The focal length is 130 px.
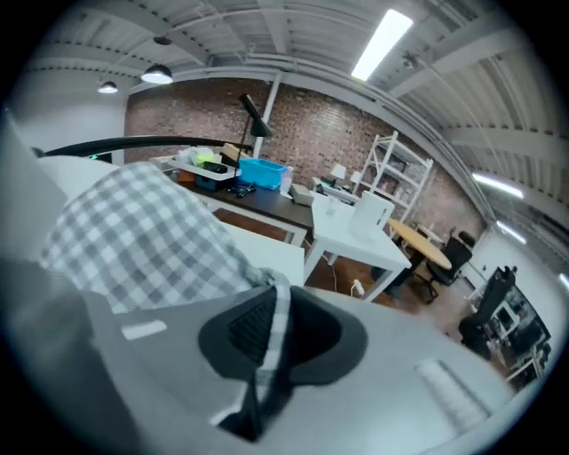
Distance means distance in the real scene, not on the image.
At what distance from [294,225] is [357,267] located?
58.83 inches

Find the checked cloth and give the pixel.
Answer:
[270,342]

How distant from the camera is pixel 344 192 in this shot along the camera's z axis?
6.584 feet

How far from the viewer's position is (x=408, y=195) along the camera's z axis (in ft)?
6.614

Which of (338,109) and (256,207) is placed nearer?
(256,207)

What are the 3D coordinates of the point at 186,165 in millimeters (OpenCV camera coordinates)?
(-514, -287, 569)

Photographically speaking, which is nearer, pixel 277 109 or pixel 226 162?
pixel 226 162

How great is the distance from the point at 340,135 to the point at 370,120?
0.702 m

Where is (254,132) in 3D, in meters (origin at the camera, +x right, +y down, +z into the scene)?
(-0.168, -0.474, 0.632)

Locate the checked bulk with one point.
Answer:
(143, 240)

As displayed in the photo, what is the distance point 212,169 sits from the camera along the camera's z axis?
614mm

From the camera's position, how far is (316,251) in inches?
23.83

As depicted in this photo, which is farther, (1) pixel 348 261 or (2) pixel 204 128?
(2) pixel 204 128

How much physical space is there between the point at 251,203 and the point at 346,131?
8.487 feet

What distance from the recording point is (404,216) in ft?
6.794

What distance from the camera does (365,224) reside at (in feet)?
2.060

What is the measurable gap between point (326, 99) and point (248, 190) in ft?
8.621

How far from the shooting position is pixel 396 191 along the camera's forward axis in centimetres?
243.5

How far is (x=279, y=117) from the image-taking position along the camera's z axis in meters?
2.215
